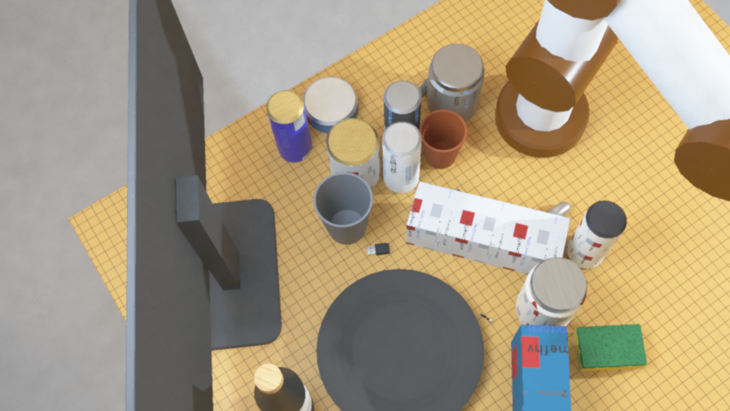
* **depth at the cup near (344,206) (cm):** 121.3
* **depth of the can near (289,125) (cm):** 114.5
* **the spot at pixel (406,232) distance from viewpoint (cm):** 116.0
* **nearest to cam (the spot at pixel (358,46)|the sponge near (609,347)):** sponge near (609,347)
* **distance camera to the spot at pixel (529,56) (cm):** 105.3
* **the spot at pixel (74,92)-the spot at pixel (462,407) closer to camera:** spot at pixel (462,407)
* **depth at the spot at pixel (110,298) (cm):** 205.7
